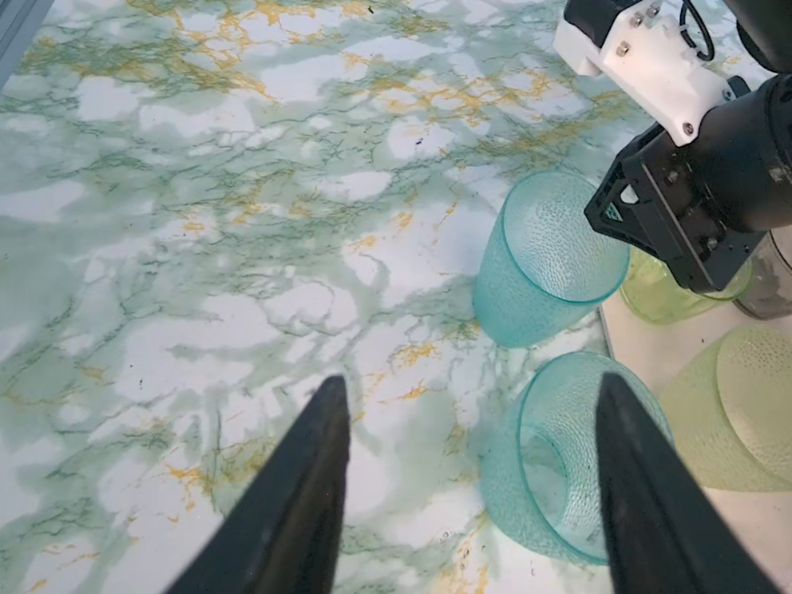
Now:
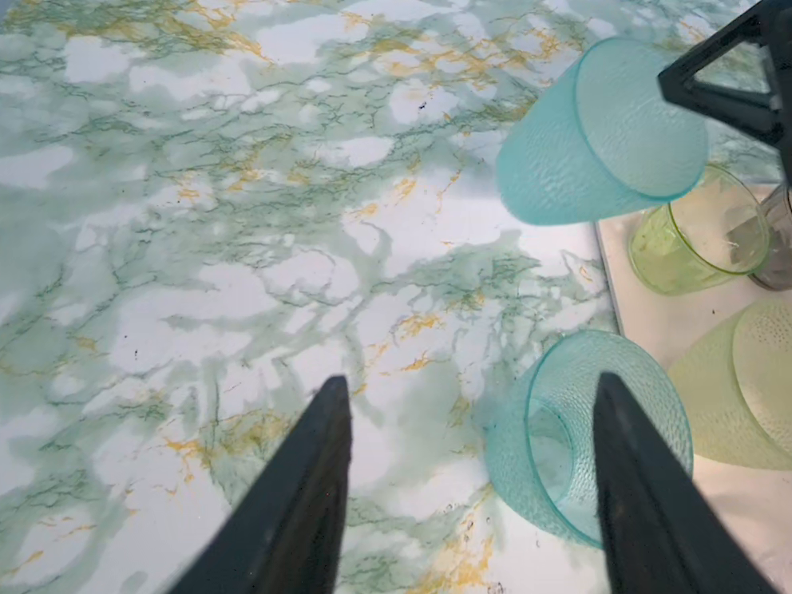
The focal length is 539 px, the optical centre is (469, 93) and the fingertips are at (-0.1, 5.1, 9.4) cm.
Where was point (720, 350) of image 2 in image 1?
[705, 374]
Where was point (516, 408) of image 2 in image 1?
[510, 433]
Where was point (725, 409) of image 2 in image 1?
[711, 432]
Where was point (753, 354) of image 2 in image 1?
[738, 378]
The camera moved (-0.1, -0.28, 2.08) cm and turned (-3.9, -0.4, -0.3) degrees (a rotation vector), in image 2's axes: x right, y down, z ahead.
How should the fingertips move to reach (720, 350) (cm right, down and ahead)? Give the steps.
In image 1: (705, 374)
Lens distortion: small, but non-square pixels can throw off triangulation
Depth by eye ≈ 29.3 cm
Right of the camera ≈ 13.6 cm
Down from the camera ≈ 13.1 cm
From the fingertips = (right, down, depth) - fingertips = (13.6, 13.1, 29.3) - (-0.1, 5.1, 9.4) = (13.7, 8.0, 19.9) cm
Between the fingers? no
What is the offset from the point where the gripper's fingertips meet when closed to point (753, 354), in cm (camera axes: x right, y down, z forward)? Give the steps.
In image 1: (738, 378)
Lens distortion: small
Without the rotation = (738, 378) rotated by (3.9, 0.4, 0.3) degrees = (732, 335)
Shift in x = 732 - 753 = -21 px
Pixels from centre = 732 - 469 = 263 px
Depth = (focal length · move right - pixels from centre · move ahead) / shift = (539 · (-0.1) - 263 · 2.08) / (-21) = (-53.9 - 547.04) / (-21) = -600.94 / (-21) = 28.6 cm
Right of the camera ≈ 15.1 cm
Down from the camera ≈ 13.0 cm
From the fingertips = (right, down, depth) - fingertips = (15.1, 13.0, 28.6) - (-0.1, 5.1, 9.4) = (15.2, 7.9, 19.2) cm
Between the fingers? no
